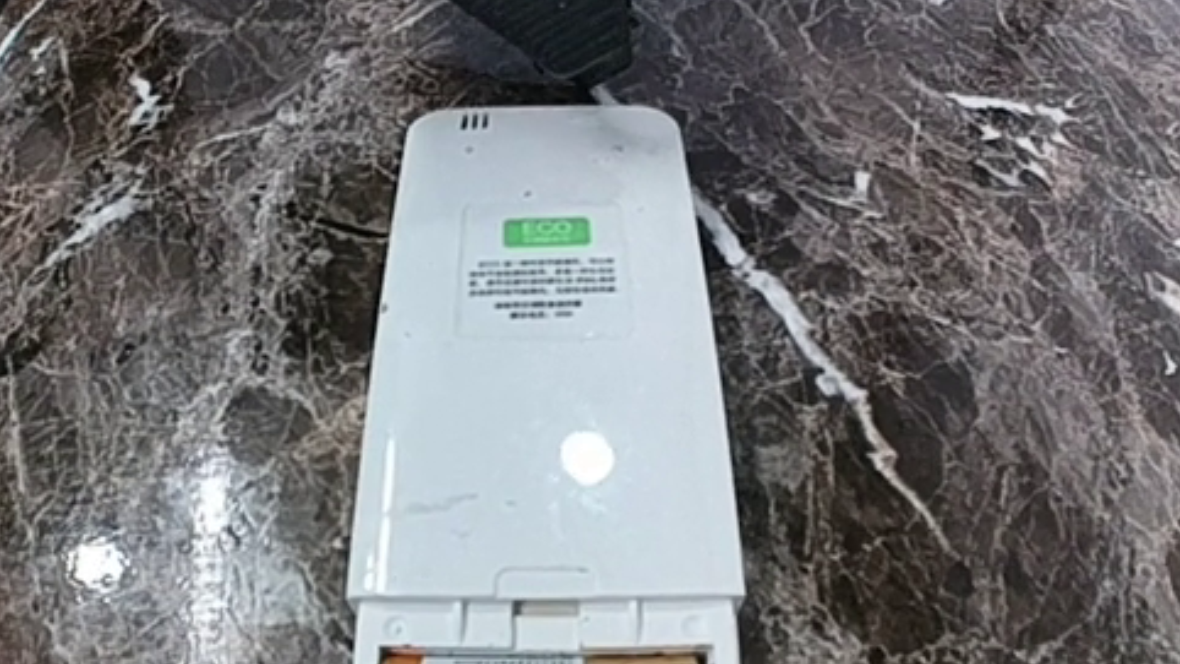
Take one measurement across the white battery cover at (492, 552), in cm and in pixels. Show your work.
Actual span ≈ 5.3 cm
Endpoints: (351, 552), (740, 552)
Apparent span = 740 − 351 = 389 px
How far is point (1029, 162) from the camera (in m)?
0.178
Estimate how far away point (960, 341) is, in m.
0.149
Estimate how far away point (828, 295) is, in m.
0.156
